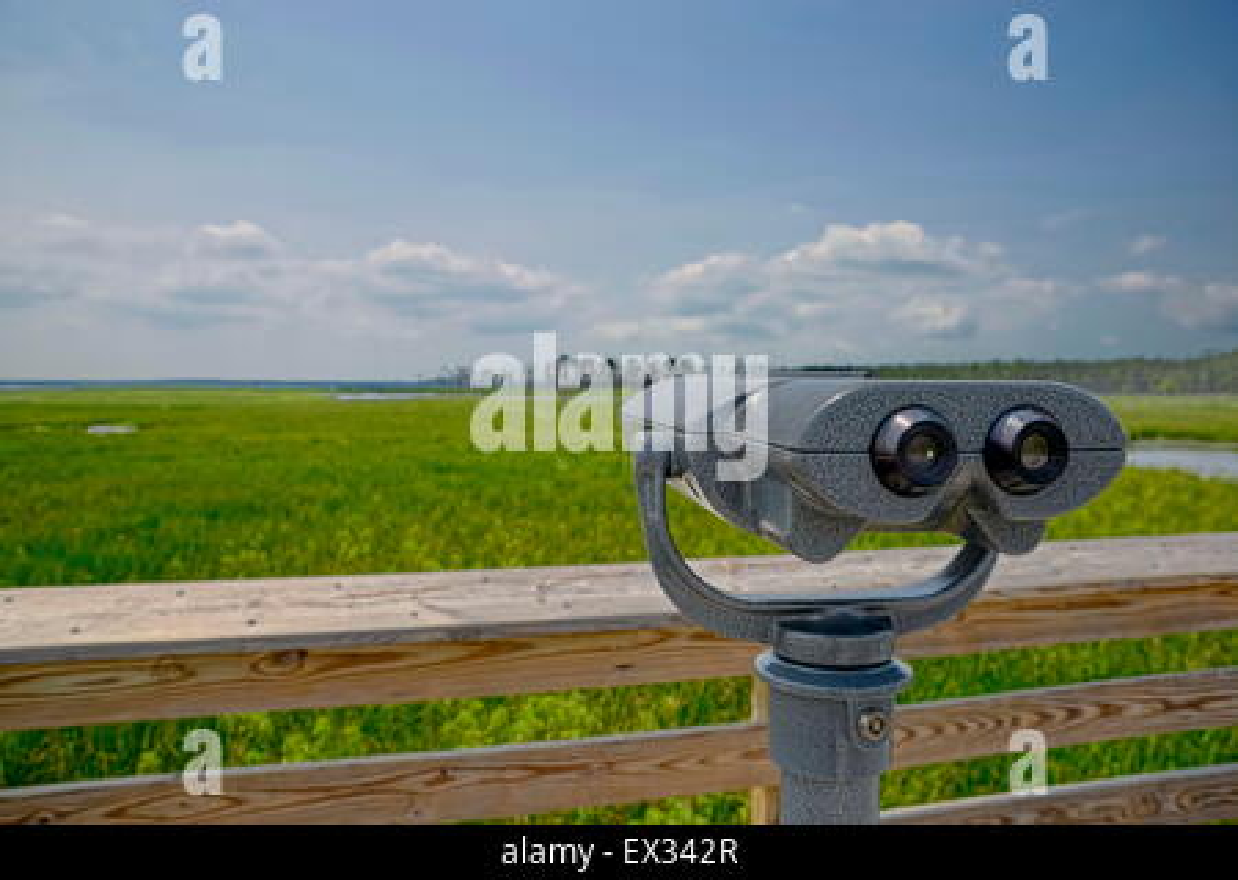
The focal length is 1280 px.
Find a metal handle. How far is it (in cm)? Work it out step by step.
Location: (782, 609)
Edge pixels: (650, 554), (961, 609)
Size in the image = sqrt((961 - 650)^2 + (609 - 554)^2) = 316 px
Real size: about 20.0 cm
Distance = focal length * real size / size in the image = 1280 * 20.0 / 316 = 81.0 cm
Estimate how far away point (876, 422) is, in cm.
67.6
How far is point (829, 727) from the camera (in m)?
0.75
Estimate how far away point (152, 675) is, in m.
1.11
